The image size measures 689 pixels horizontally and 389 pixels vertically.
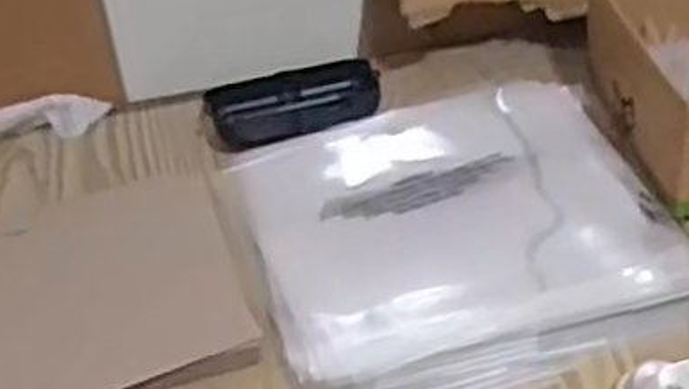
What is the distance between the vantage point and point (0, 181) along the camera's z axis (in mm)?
714

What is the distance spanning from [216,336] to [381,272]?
9.1cm

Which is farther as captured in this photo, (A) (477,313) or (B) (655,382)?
(A) (477,313)

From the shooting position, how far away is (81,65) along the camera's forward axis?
30.10 inches

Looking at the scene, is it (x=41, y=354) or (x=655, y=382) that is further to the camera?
(x=41, y=354)

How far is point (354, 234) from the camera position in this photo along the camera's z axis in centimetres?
60.8

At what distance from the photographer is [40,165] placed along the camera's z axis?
72.5 centimetres

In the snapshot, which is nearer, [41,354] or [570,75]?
[41,354]

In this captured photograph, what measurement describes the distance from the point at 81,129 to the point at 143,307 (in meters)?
0.211

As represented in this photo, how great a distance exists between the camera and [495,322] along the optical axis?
0.545 m

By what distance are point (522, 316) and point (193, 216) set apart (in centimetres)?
20.5

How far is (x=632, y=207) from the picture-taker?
58.9 cm

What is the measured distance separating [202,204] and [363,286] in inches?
4.98

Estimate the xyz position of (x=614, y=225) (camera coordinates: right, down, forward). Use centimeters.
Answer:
(14.3, 1.6, 57.9)

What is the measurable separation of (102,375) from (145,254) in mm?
85

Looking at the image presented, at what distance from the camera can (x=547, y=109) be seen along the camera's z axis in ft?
2.211

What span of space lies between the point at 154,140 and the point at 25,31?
111 millimetres

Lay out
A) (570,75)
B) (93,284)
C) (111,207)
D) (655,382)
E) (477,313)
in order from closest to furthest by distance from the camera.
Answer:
(655,382), (477,313), (93,284), (111,207), (570,75)

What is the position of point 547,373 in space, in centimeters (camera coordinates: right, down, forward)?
(9.6, 8.4, 51.3)

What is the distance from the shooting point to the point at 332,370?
1.734 feet

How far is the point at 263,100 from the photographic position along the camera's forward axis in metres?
0.736

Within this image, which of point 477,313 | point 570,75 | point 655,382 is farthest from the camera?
point 570,75

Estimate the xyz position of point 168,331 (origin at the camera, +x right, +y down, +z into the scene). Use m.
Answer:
(-0.090, 0.071, 0.573)
